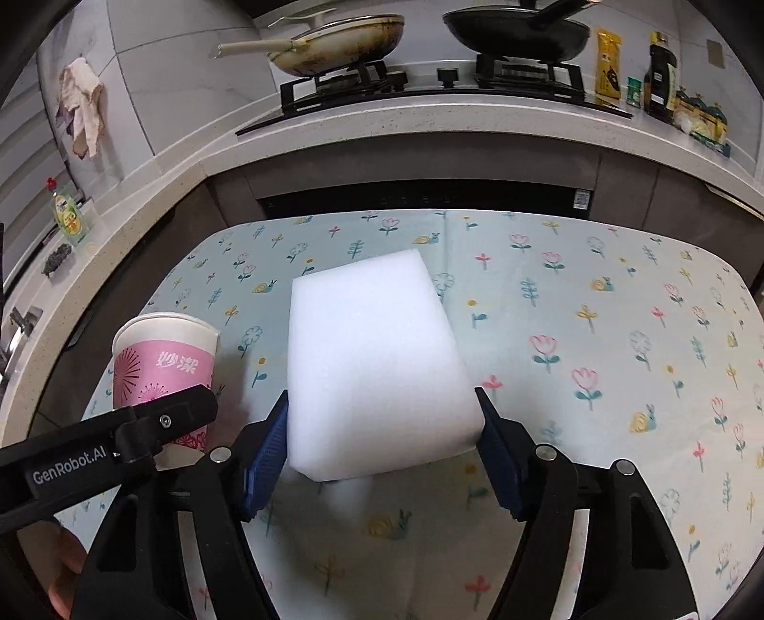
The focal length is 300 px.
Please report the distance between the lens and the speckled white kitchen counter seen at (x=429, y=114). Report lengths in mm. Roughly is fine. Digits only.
316
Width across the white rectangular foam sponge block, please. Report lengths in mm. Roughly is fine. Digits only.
67
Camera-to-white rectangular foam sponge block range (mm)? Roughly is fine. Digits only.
108
